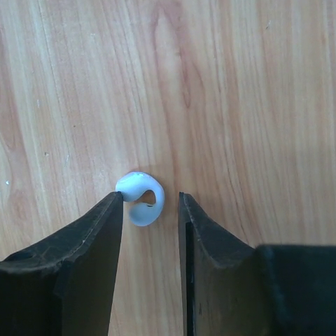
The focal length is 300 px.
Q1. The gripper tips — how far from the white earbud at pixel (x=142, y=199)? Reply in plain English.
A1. Straight-line range from the fingertips to the white earbud at pixel (x=142, y=199): 8 mm.

